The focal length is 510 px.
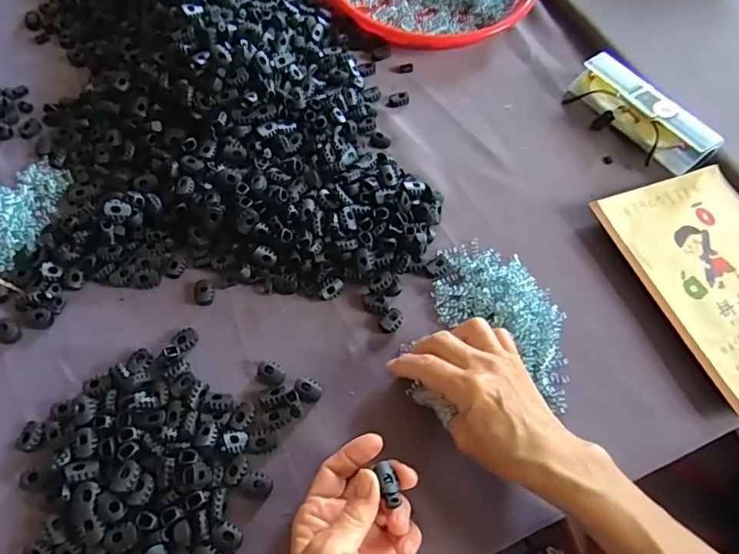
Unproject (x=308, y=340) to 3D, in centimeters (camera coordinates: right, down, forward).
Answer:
(-5.2, 5.3, 42.7)

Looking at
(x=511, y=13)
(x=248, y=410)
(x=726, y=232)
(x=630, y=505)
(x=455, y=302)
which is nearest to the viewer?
(x=630, y=505)

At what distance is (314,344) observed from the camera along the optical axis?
1.397 ft

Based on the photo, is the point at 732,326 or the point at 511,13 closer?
the point at 732,326

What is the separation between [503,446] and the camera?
33.6 centimetres

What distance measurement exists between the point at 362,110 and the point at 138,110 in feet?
0.73

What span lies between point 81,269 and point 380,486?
31.3cm

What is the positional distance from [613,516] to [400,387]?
0.16m

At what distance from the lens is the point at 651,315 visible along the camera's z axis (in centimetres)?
45.5

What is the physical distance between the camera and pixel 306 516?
0.34m

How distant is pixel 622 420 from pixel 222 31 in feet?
1.62

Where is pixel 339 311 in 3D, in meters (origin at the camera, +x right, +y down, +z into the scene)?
(-0.027, 0.029, 0.439)

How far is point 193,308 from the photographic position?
431 millimetres

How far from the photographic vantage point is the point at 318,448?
1.259 feet

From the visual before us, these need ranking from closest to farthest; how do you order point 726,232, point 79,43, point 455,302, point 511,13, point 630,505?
point 630,505
point 455,302
point 726,232
point 79,43
point 511,13

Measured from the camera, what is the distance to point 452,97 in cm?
57.1

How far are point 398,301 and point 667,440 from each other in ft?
0.76

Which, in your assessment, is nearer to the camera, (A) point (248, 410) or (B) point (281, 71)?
(A) point (248, 410)

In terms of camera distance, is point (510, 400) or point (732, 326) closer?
point (510, 400)

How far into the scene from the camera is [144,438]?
366 millimetres

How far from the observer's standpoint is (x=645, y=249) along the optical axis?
1.553ft

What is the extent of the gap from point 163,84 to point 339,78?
182mm

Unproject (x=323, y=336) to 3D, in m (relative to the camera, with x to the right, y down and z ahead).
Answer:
(-0.040, 0.050, 0.429)
